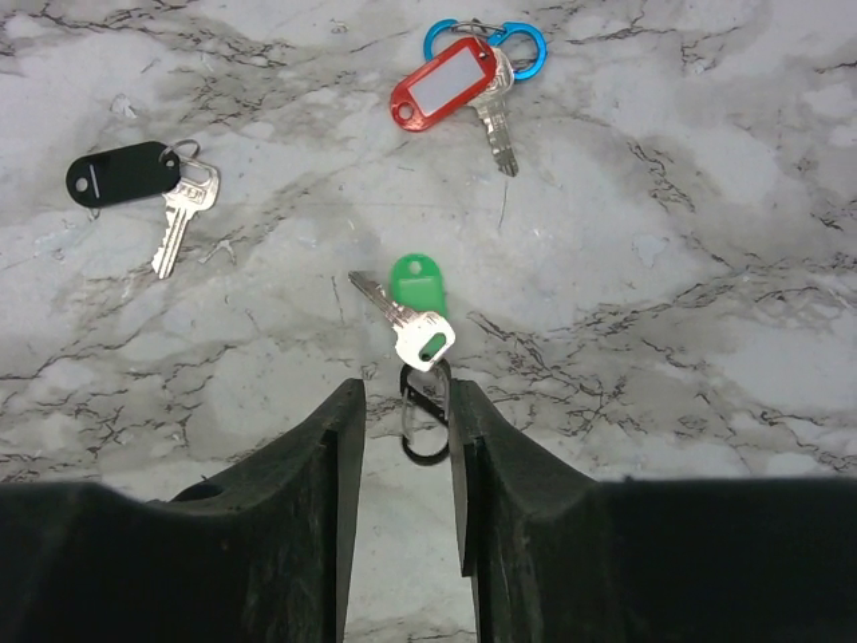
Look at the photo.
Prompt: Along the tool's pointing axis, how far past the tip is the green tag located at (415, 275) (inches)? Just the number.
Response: 3.2

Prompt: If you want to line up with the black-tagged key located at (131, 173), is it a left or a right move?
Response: left

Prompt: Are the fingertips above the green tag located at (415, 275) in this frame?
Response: No

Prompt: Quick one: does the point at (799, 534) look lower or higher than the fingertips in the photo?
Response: Lower

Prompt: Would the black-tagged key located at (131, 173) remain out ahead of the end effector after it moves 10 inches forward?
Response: No

